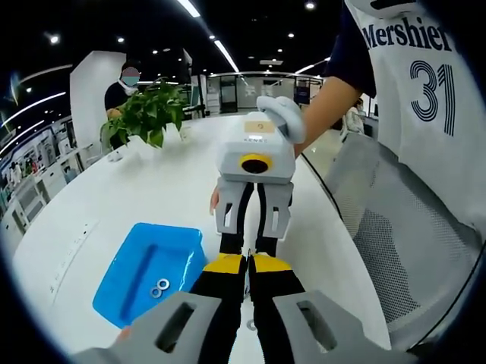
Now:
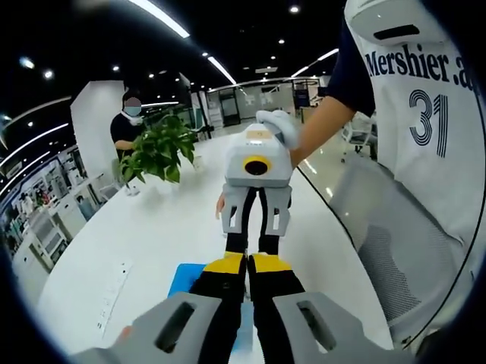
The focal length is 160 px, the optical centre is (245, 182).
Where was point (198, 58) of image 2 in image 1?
[204, 40]
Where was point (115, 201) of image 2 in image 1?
[96, 166]
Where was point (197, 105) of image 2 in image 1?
[195, 84]
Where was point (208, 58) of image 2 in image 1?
[214, 41]
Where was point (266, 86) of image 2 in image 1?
[268, 79]
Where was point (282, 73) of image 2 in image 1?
[287, 68]
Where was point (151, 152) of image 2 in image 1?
[138, 111]
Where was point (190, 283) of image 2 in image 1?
[148, 251]
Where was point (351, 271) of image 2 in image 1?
[347, 258]
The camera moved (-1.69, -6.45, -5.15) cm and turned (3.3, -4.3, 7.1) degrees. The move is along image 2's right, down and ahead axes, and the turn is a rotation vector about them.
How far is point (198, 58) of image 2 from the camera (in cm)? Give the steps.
Same point in image 1: (204, 40)
Lens distortion: too large to triangulate
Depth ≈ 302.2 cm
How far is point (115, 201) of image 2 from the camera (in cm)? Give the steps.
Same point in image 1: (96, 166)
Lens distortion: too large to triangulate
Depth ≈ 74.4 cm
